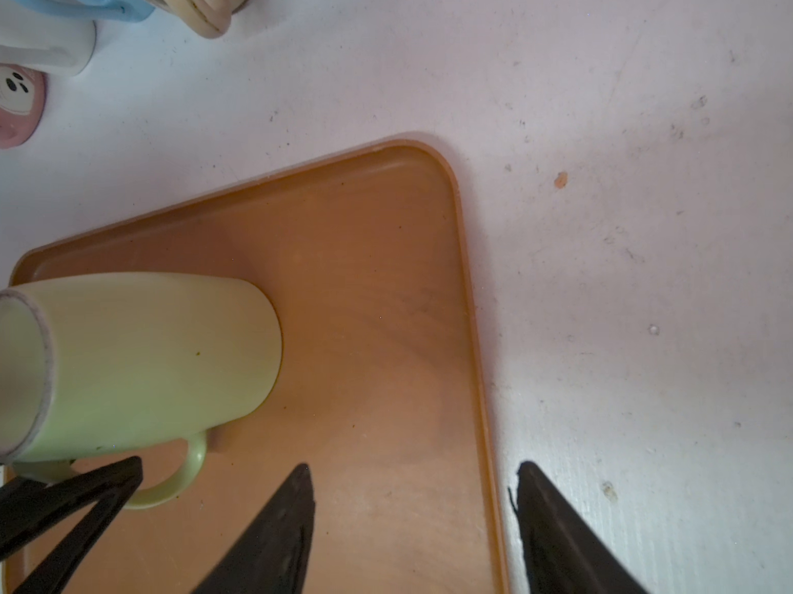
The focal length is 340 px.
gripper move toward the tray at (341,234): 4 centimetres to the left, 2 centimetres up, 14 centimetres forward.
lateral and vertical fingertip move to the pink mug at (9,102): 34 centimetres to the left, 9 centimetres up.
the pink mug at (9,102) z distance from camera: 29 centimetres.
